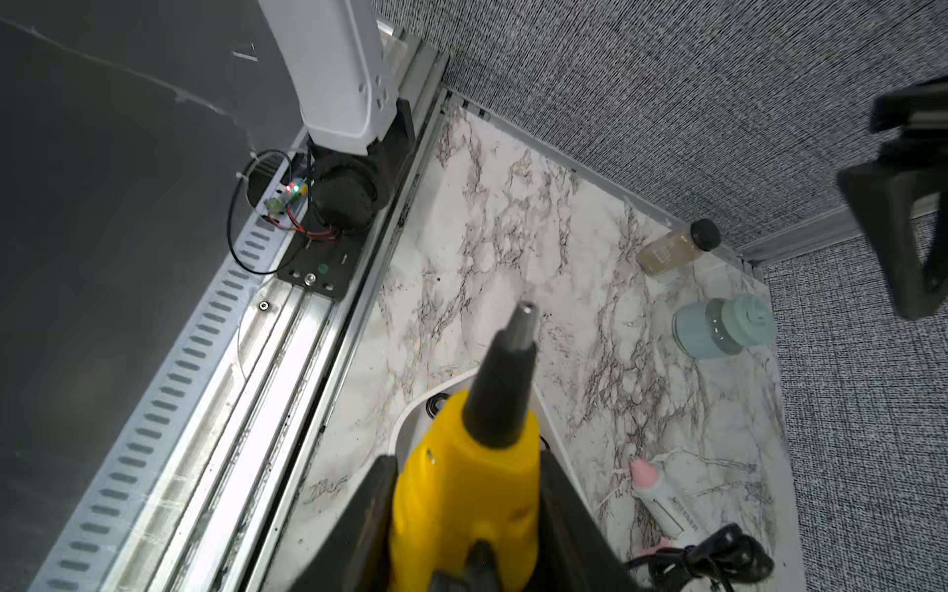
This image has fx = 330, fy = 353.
Out of the yellow hot melt glue gun @ x=464, y=492 and the brown bottle @ x=677, y=245, which one is the farther away?
a) the yellow hot melt glue gun
b) the brown bottle
=> b)
Give me the width of the brown bottle @ x=677, y=245, please.
a) 0.29 metres
b) 0.16 metres
c) 0.09 metres
d) 0.05 metres
=> d)
How far does the camera sit from the teal jar @ x=724, y=326?
a) 1.93 metres
b) 0.94 metres
c) 0.22 metres
d) 0.46 metres
=> d)
